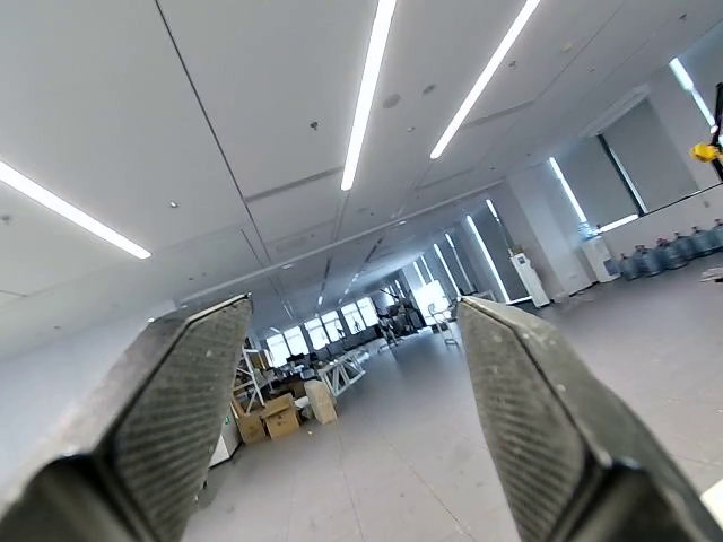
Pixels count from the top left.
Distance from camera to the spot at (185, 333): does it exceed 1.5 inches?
yep
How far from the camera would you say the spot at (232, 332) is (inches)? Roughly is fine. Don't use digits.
four inches
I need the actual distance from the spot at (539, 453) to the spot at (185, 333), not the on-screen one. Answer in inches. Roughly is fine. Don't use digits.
three inches
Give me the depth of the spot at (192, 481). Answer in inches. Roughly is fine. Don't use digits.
three inches
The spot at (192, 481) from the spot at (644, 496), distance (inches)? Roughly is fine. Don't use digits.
three inches
